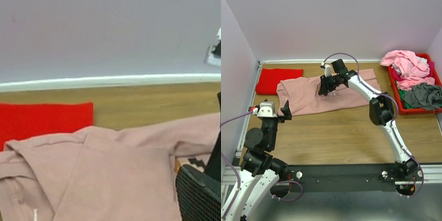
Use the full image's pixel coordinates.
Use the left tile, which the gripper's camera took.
Q1. Report the depth value at pixel (93, 67). Measure in millimeters.
A1. 764 millimeters from the camera.

Q2. Can you tell how far pixel (104, 106) is from the camera (millimeters)?
A2. It's 696 millimeters away.

Q3. Is pixel (22, 119) or is pixel (48, 155) the farther one from the camera?
A3. Pixel (22, 119) is deeper.

Q4. Check whether the distance from the camera to pixel (90, 14) exceeds 2000 millimeters. Answer yes or no.
A4. no

Q5. i need the depth for pixel (38, 209)
Measure in millimeters.
A5. Close to 494 millimeters.

Q6. What's the depth of pixel (17, 189) in this frame (millimeters)?
A6. Pixel (17, 189) sits about 500 millimeters away.

Q7. Pixel (22, 119) to pixel (48, 155), how far (millimeters)?
A7. I get 118 millimeters.

